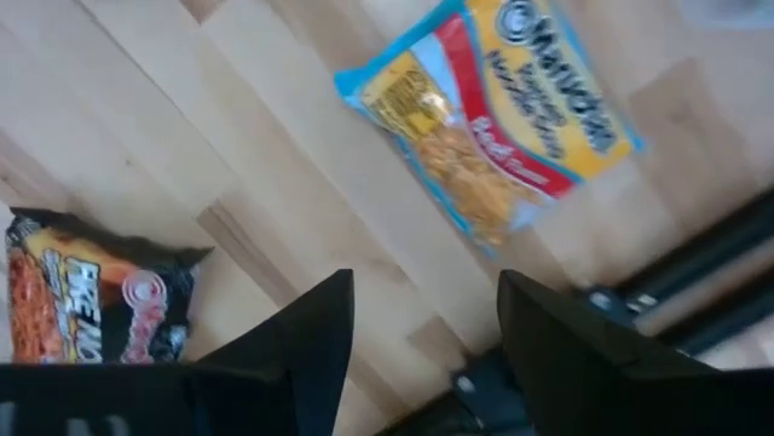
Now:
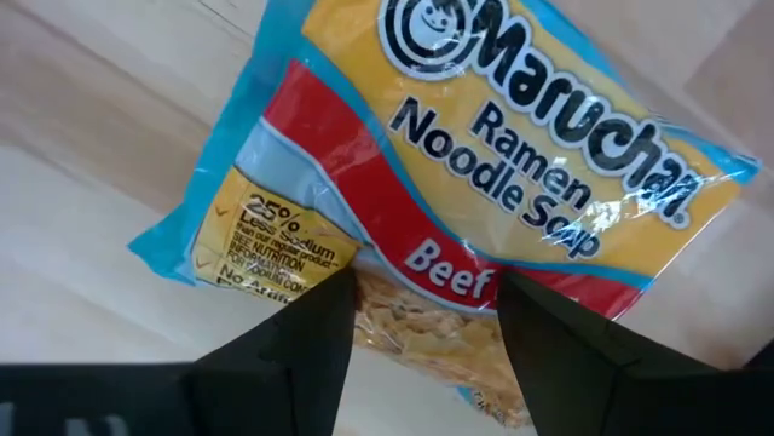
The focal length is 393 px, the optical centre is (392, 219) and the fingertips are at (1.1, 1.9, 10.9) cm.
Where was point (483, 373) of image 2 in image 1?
[489, 201]
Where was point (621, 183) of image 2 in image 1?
[579, 121]
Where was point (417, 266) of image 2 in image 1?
[477, 131]
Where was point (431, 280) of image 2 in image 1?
[482, 141]
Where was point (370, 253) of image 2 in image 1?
[457, 117]
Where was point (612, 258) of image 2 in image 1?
[568, 159]
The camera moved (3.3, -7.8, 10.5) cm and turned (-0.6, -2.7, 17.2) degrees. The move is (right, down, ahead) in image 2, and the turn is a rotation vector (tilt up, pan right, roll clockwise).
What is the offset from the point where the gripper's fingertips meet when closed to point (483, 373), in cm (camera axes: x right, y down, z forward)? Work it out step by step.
In image 1: (489, 201)
Lens distortion: small
Without the rotation = (489, 201) rotated by (0.6, 2.7, -17.2) degrees = (498, 166)
Shift in y = 166 − 373 = -207 px
Pixels from centre = 166 − 219 = -53 px
Depth = (focal length × move down − pixels from centre × move ahead) / shift = (393 × (-7.8) − (-53) × 10.5) / (-207) = (-3065.4 − (-556.5)) / (-207) = -2508.9 / (-207) = 12.1 cm
Right of the camera = (x − centre x) × depth / focal length = (483 − 392) × 12.1 / 393 = 2.8 cm
Down from the camera = (y − centre y) × depth / focal length = (373 − 219) × 12.1 / 393 = 4.7 cm
Offset = (right, down, depth) − fingertips = (2.8, 4.7, 12.1) − (1.1, 1.9, 10.9) = (1.7, 2.8, 1.2) cm
Between the fingers? no
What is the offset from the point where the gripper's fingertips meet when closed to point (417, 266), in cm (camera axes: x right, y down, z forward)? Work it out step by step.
In image 1: (477, 131)
Lens distortion: small
Without the rotation = (477, 131) rotated by (0.6, 2.7, -17.2) degrees = (466, 102)
Shift in y = 102 − 266 = -164 px
Pixels from centre = 102 − 219 = -117 px
Depth = (focal length × move down − pixels from centre × move ahead) / shift = (393 × (-7.8) − (-117) × 10.5) / (-164) = (-3065.4 − (-1228.5)) / (-164) = -1836.9 / (-164) = 11.2 cm
Right of the camera = (x − centre x) × depth / focal length = (417 − 392) × 11.2 / 393 = 0.7 cm
Down from the camera = (y − centre y) × depth / focal length = (266 − 219) × 11.2 / 393 = 1.3 cm
Offset = (right, down, depth) − fingertips = (0.7, 1.3, 11.2) − (1.1, 1.9, 10.9) = (-0.4, -0.6, 0.3) cm
Between the fingers? yes
